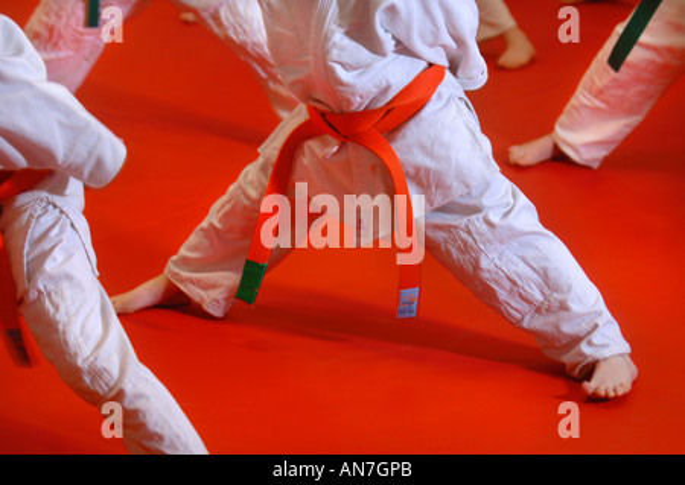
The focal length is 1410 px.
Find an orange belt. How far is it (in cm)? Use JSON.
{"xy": [367, 139], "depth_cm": 201.6}
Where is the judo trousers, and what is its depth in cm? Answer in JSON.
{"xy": [449, 227], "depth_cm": 207.7}
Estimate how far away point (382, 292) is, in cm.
245.7
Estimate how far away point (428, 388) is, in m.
2.157
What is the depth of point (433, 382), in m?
2.171
